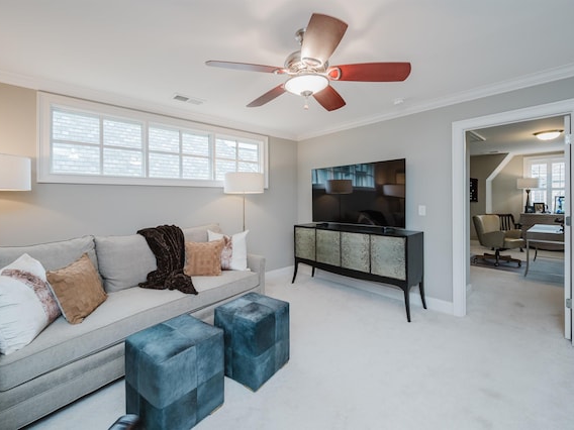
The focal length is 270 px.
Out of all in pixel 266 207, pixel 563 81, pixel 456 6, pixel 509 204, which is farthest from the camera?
pixel 509 204

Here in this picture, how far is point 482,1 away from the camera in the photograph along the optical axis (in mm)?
1534

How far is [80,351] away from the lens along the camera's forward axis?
5.69 feet

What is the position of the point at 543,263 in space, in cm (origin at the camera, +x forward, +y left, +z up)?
(514, -495, -95)

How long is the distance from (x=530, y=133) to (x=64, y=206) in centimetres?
700

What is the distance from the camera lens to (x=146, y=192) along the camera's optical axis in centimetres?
321

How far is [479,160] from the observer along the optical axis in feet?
23.6

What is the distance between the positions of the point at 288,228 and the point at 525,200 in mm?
6637

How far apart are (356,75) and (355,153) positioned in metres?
2.25

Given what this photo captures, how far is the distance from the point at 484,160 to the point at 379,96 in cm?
596

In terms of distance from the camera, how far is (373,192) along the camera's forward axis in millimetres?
3445

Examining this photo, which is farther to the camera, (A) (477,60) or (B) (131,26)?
(A) (477,60)

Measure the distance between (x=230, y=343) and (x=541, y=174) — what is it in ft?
28.3

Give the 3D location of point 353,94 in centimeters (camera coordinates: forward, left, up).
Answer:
(288, -71, 129)

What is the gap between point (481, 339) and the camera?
2.47m

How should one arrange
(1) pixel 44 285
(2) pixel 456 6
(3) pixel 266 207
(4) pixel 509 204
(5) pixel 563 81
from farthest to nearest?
(4) pixel 509 204 > (3) pixel 266 207 > (5) pixel 563 81 > (1) pixel 44 285 > (2) pixel 456 6

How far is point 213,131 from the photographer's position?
375 cm

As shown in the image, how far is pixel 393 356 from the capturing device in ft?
7.27

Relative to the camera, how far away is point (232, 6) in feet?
5.19

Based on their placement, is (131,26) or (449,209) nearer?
(131,26)

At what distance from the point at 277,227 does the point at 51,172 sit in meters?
2.89

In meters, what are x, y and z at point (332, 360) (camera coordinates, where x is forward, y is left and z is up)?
(2.17, -0.37, -1.17)

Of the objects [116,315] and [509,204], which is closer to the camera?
[116,315]
